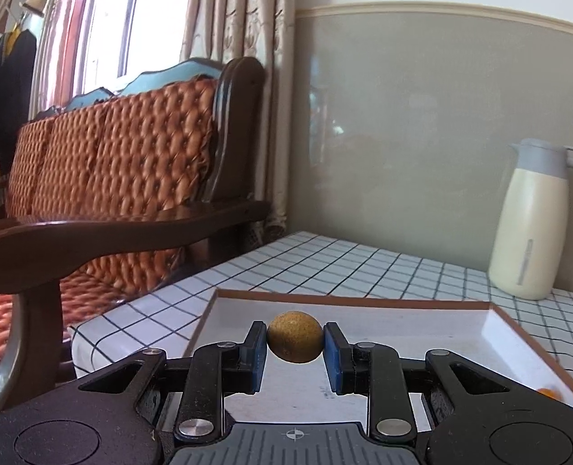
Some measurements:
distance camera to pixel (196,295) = 43.4 cm.
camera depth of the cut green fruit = Not in this picture.
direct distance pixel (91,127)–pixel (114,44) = 74.4 cm.
